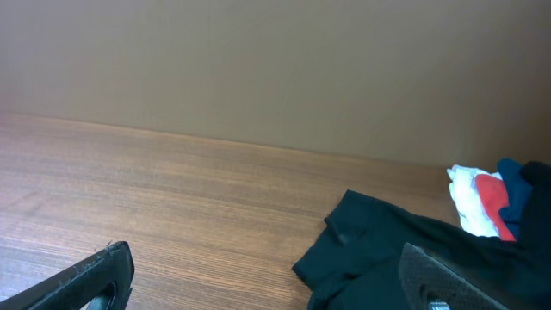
finger-to-black garment at <535, 237> gap (cm): 44
